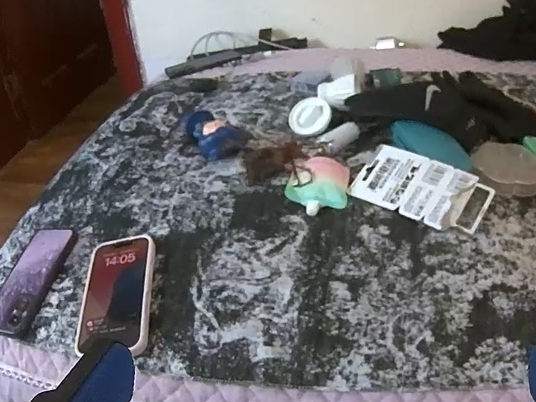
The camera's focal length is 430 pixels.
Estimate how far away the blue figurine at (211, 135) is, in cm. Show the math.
Real size: about 6.0 cm
Edge pixels: (202, 153), (220, 118)
Size in the image = sqrt((220 - 202)^2 + (153 - 118)^2) = 39 px
Depth = focal length * real size / size in the image = 430 * 6.0 / 39 = 66.2 cm
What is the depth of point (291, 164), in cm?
57.5
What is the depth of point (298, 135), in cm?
64.7
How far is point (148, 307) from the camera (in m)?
0.405
